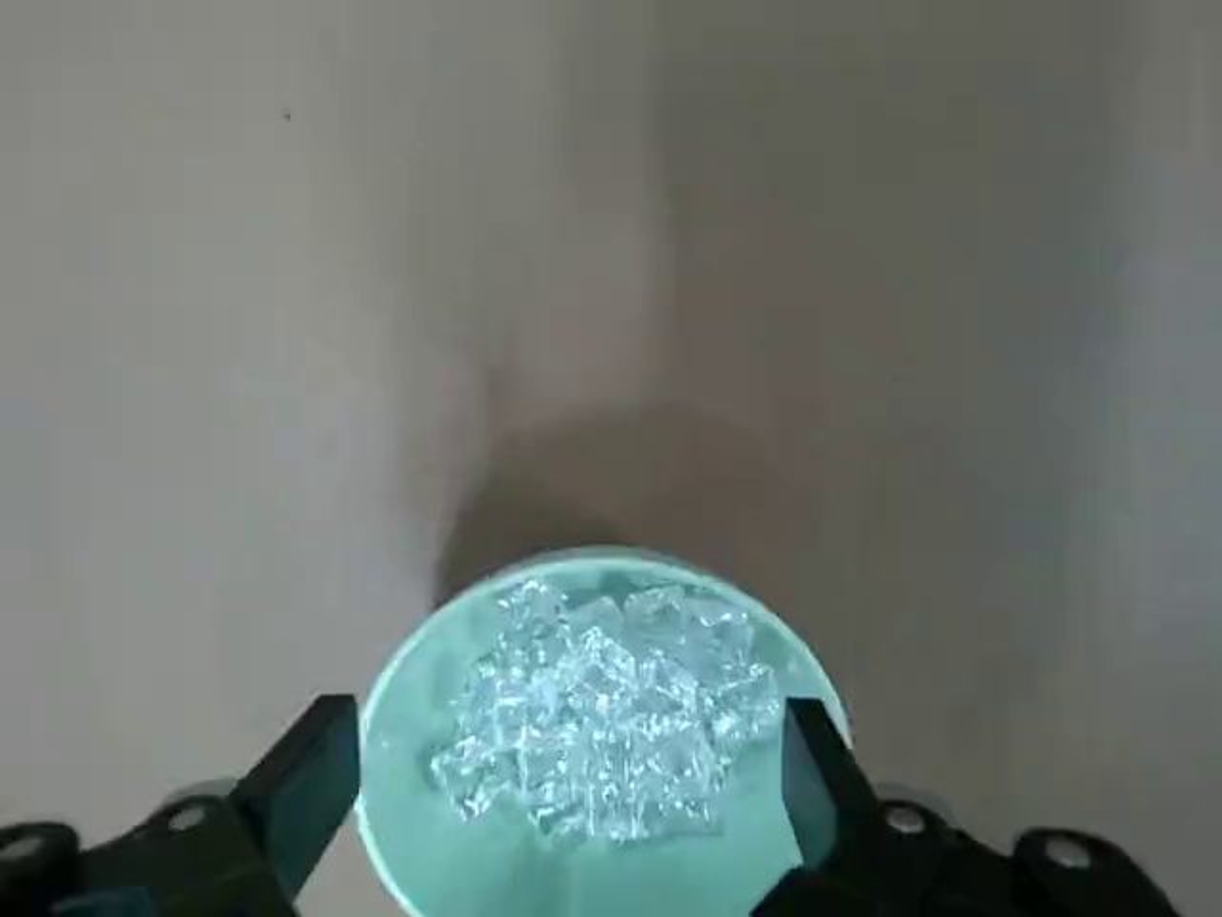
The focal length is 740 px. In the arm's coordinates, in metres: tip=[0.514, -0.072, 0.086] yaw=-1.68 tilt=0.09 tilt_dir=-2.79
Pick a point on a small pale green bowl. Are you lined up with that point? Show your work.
Small pale green bowl: at (443, 864)
Spot straight below the gripper: (581, 594)
Error right in the picture ≈ -0.042 m
Error up in the picture ≈ -0.081 m
Picture right, in the arm's axes = (cos(yaw), sin(yaw)) = (cos(-1.68), sin(-1.68)) = (-0.109, -0.994)
Picture up, in the arm's axes = (-sin(yaw), cos(yaw)) = (0.994, -0.109)
Move = error right * picture right + error up * picture up = -0.042 * (-0.109, -0.994) + (-0.081) * (0.994, -0.109) = (-0.076, 0.051) m
Goal = tip + move = (0.514, -0.072) + (-0.076, 0.051) = (0.438, -0.021) m
Distance to move = sqrt((-0.076)^2 + 0.051^2) = 0.092 m
Lined up (within 0.02 m)? 0.092 >= 0.02, so no
